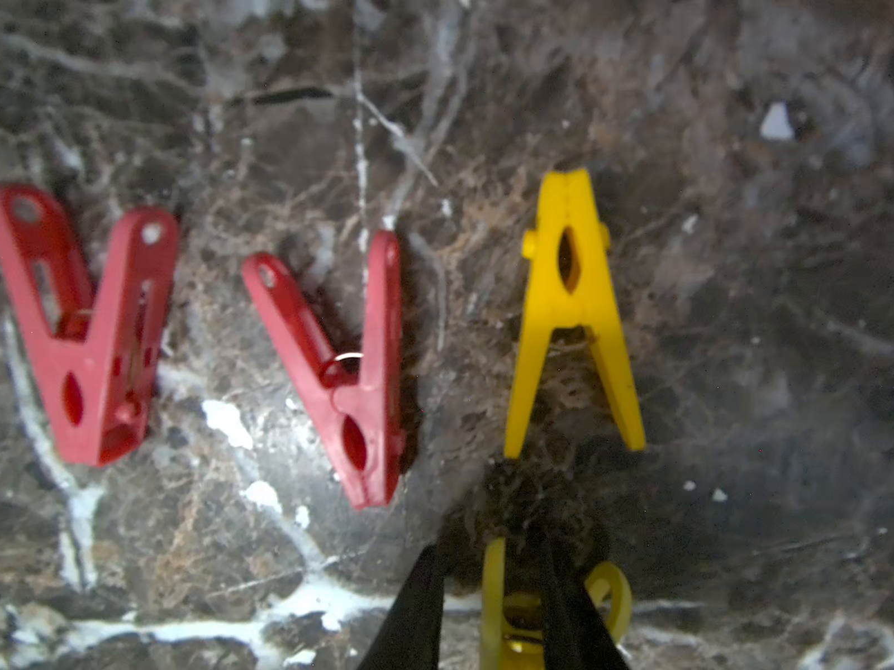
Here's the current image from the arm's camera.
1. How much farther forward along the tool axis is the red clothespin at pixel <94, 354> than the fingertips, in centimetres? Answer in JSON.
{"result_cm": 0.6}
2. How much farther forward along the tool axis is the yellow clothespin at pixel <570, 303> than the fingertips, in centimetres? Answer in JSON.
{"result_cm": 0.6}
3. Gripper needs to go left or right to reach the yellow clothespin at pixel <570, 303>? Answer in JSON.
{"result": "right"}
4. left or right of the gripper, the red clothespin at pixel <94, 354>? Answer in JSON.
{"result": "left"}
